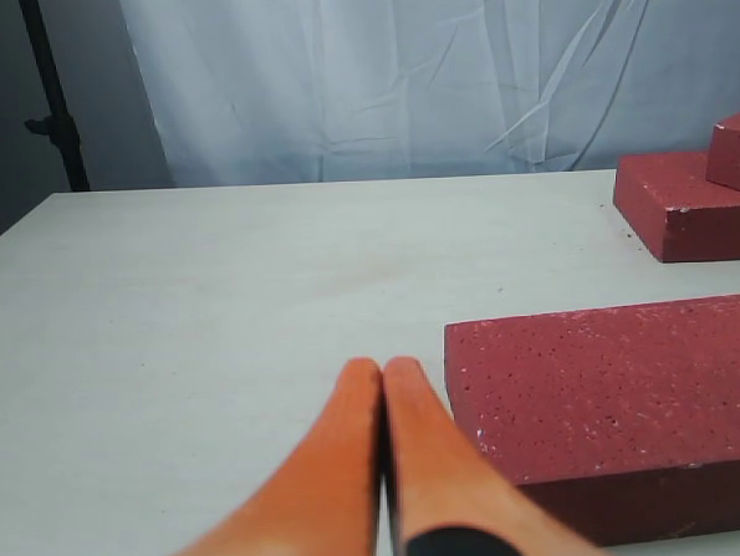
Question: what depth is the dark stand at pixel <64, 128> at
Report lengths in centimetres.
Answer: 73.0 cm

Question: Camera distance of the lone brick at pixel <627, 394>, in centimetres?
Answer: 30.9 cm

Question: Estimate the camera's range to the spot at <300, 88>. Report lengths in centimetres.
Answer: 70.0 cm

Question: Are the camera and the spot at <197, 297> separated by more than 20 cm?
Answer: yes

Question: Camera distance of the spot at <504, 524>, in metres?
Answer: 0.066 m

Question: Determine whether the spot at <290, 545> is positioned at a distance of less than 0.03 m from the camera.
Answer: no

